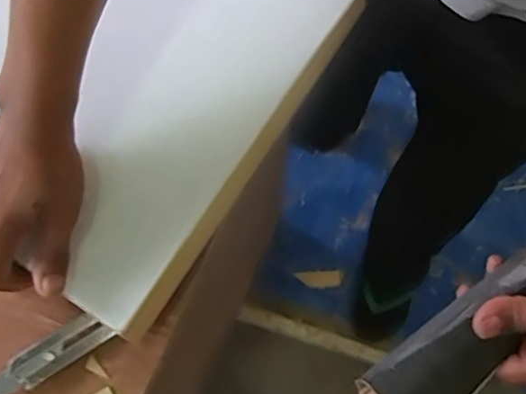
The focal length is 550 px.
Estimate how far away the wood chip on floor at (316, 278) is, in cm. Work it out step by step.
Edge pixels: (294, 277), (344, 274)
Actual span ≈ 10.7 cm
Apparent span = √((344 - 294)² + (277 - 274)²) = 50 px
Depth = focal length × actual span / apparent span = 550 × 10.7 / 50 = 117.7 cm
